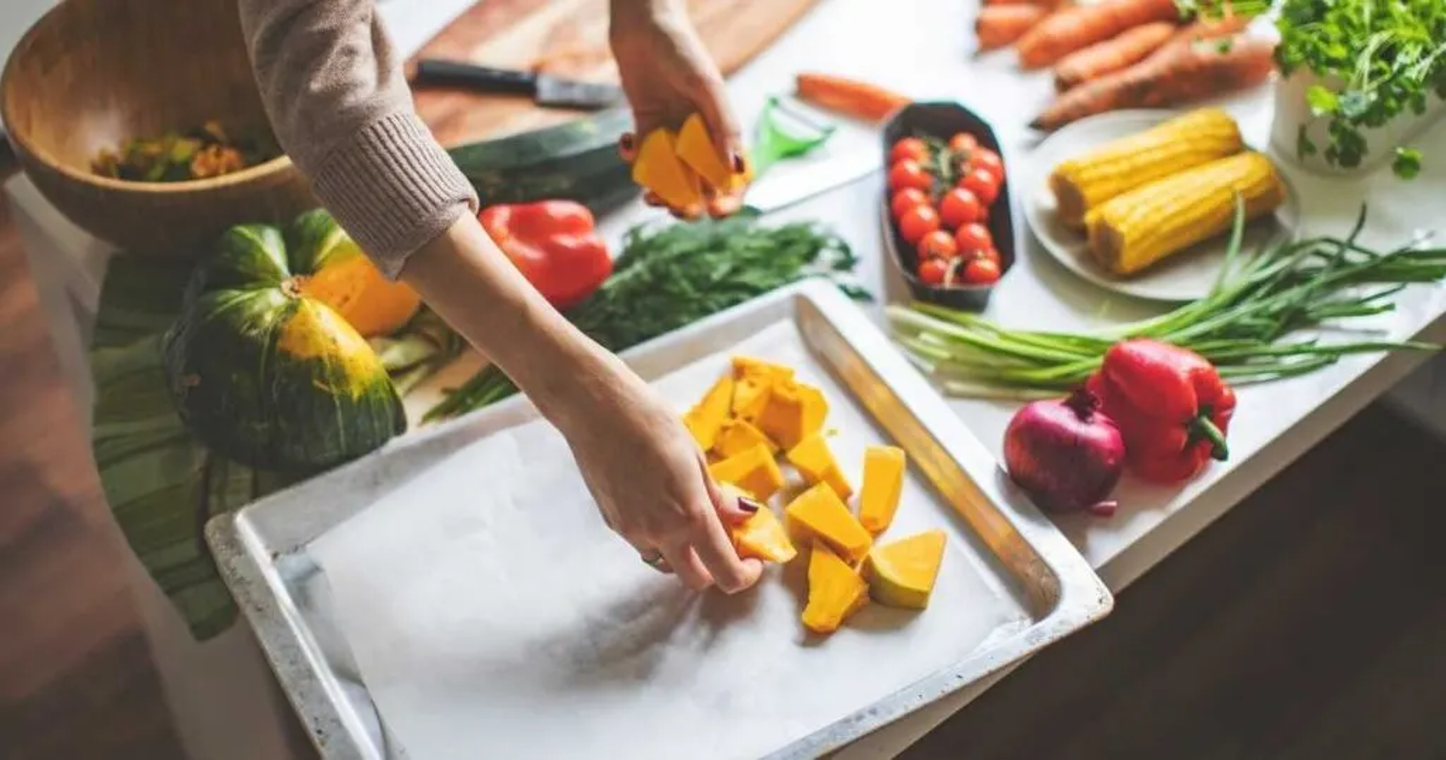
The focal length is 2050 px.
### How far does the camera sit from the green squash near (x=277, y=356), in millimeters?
1589mm

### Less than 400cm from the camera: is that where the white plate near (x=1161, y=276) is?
yes

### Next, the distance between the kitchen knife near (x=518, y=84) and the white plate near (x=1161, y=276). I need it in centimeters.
62.8cm

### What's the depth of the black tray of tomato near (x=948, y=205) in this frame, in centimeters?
178.8cm

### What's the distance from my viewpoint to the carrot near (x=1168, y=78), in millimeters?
1942mm

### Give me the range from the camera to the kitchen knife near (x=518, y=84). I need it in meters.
1.947m

